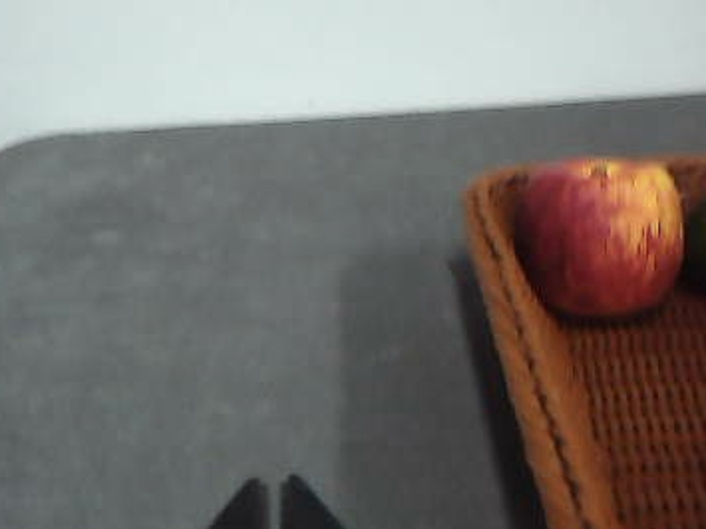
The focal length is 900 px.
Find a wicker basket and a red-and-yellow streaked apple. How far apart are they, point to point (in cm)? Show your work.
Wicker basket: pixel (629, 406), depth ≈ 35.9 cm
Red-and-yellow streaked apple: pixel (599, 221), depth ≈ 38.0 cm
Difference across the image ≈ 7.5 cm
Depth difference = 38.0 - 35.9 = 2.1 cm
Straight-line distance = √(difference across the image² + depth difference²) = √(7.5² + 2.1²) = 7.8 cm
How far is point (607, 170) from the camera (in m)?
0.394
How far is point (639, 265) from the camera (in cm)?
38.1
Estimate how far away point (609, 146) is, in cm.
63.8
